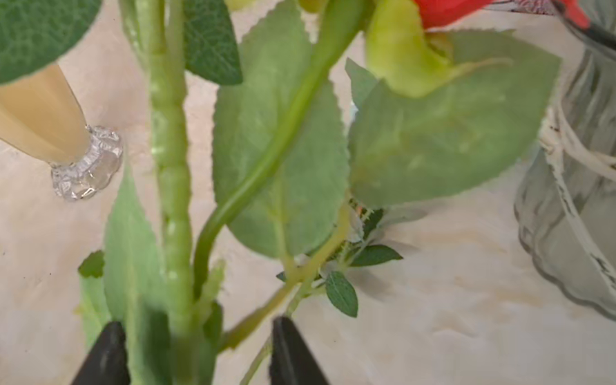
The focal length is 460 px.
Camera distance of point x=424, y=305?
370 millimetres

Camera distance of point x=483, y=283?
370 millimetres

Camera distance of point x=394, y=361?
358 millimetres

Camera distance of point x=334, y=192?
112 millimetres

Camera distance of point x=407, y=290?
377 millimetres

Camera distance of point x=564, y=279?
346 millimetres

